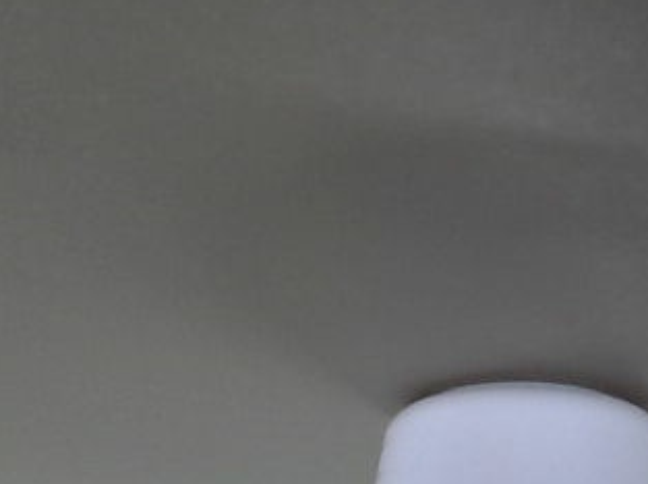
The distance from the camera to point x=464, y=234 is 12 cm.
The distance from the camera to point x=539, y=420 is 16 cm.
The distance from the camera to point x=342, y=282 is 14 cm.
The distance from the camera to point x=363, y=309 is 15 cm.
